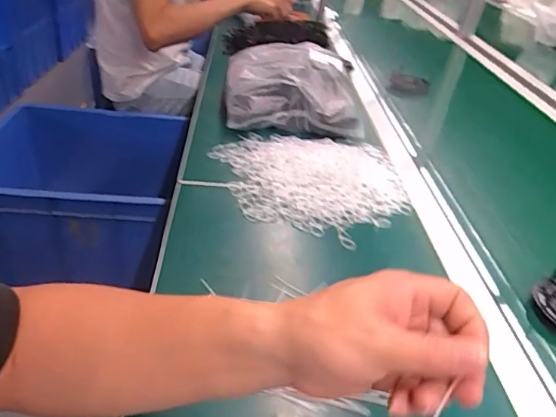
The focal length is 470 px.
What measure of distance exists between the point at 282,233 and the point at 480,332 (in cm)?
35.5

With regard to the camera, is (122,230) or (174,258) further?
(122,230)

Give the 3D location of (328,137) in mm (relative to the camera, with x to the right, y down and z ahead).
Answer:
(88, -125, 841)

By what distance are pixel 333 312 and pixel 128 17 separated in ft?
3.725

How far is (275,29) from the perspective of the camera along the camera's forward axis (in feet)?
3.855

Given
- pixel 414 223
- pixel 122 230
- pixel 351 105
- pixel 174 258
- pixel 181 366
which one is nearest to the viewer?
pixel 181 366

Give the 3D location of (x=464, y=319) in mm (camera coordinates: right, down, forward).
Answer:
(113, 67, 294)

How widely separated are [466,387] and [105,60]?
4.237 feet

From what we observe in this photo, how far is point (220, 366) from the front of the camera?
0.300 metres

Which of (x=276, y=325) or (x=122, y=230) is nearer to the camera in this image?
(x=276, y=325)

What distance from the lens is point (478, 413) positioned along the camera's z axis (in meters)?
0.405

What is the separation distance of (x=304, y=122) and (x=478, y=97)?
2.348 ft

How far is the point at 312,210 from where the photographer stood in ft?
2.144

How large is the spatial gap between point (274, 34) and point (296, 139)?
1.462 ft

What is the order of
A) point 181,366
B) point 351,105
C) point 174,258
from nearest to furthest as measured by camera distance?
point 181,366
point 174,258
point 351,105

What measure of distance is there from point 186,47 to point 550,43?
1.296 metres

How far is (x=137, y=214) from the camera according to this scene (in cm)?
92.8

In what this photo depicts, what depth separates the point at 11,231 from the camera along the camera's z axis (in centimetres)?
91.9

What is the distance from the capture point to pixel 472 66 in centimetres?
159.0

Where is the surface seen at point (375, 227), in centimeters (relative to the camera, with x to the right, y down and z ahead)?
(13.1, 2.5, 65.1)

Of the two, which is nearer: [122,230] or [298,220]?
[298,220]

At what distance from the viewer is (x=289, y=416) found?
0.401 metres

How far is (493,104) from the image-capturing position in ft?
4.107
